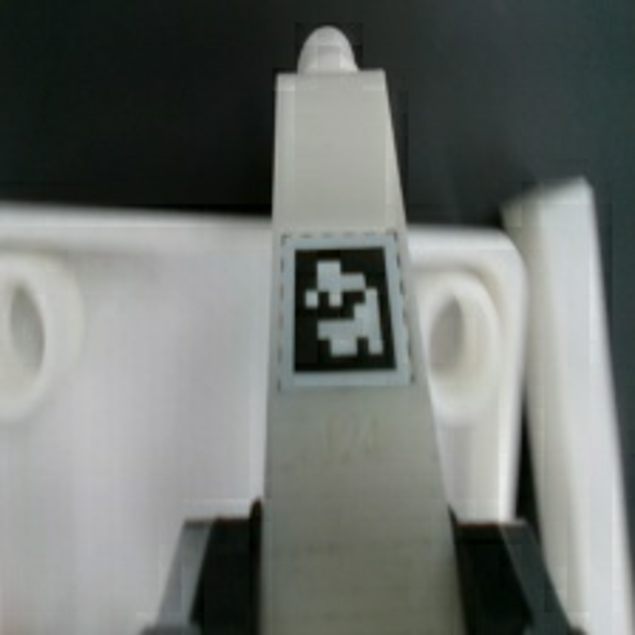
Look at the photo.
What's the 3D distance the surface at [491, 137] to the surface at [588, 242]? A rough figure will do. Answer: The distance is about 2 in.
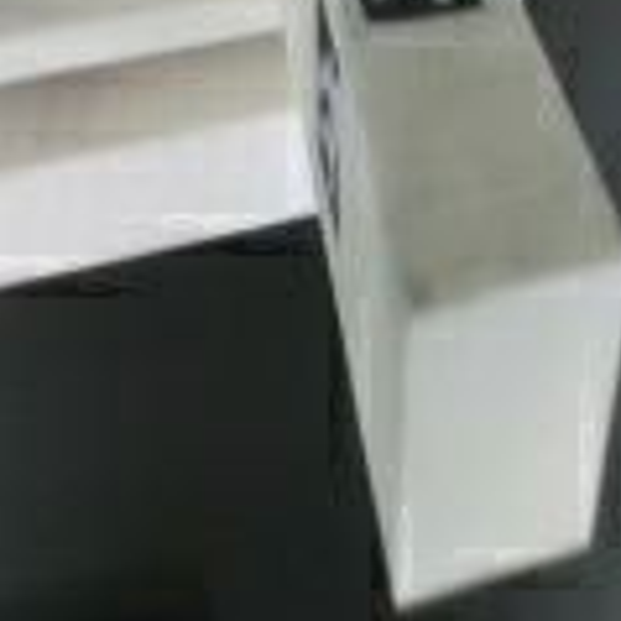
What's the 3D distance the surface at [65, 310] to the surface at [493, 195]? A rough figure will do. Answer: The distance is about 8 in.
